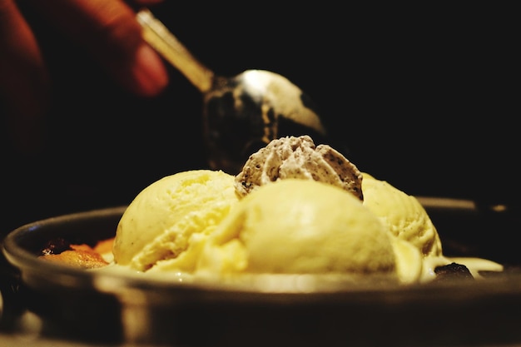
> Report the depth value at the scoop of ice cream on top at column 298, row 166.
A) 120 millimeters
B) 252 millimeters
B
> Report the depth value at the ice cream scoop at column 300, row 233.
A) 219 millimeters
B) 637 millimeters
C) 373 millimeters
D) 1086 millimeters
A
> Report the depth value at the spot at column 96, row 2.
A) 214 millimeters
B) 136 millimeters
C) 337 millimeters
C
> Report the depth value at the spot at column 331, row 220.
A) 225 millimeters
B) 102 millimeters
A
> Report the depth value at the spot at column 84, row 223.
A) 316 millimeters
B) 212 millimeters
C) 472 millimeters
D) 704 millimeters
A
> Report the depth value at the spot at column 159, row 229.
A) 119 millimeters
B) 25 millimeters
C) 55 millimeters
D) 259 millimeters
D
